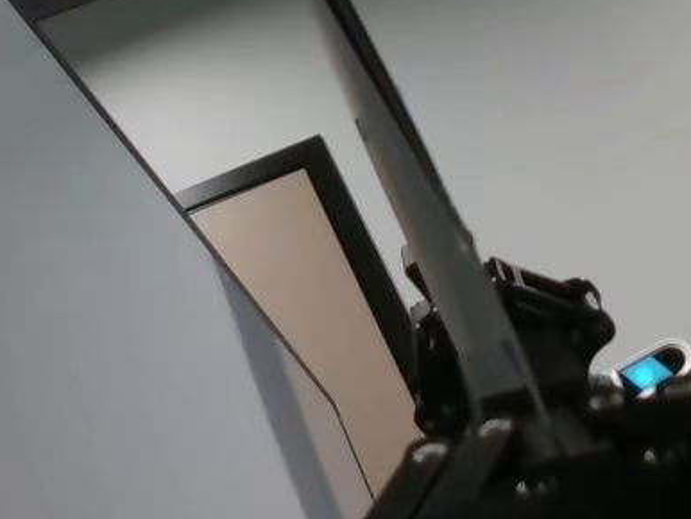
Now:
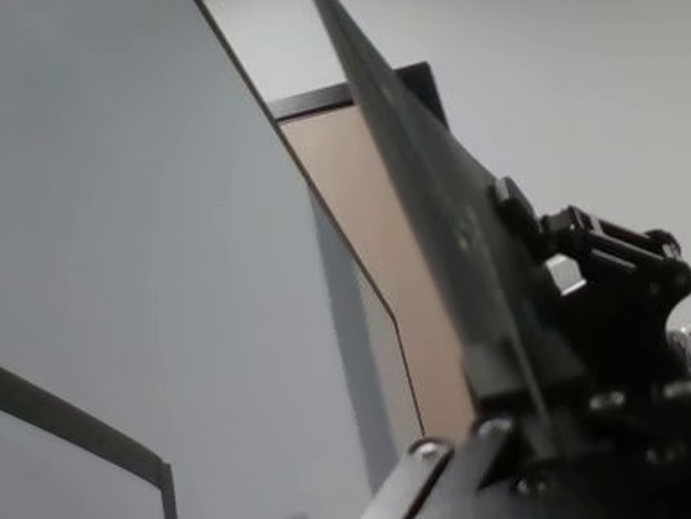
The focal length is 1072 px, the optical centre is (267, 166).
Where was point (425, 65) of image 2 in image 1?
[318, 138]
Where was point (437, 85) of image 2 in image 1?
[333, 155]
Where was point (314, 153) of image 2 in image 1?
[227, 239]
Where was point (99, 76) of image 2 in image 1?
[39, 228]
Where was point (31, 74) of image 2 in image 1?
out of view
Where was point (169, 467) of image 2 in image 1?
out of view
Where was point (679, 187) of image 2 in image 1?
[583, 223]
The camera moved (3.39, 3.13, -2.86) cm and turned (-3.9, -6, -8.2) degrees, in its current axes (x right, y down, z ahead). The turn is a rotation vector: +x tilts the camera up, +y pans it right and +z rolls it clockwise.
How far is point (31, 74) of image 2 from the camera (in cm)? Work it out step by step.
In image 1: out of view, so can't triangulate
Estimated depth ≈ 49.9 cm
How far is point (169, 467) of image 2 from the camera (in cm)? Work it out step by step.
In image 1: out of view, so can't triangulate
Estimated depth ≈ 51.6 cm
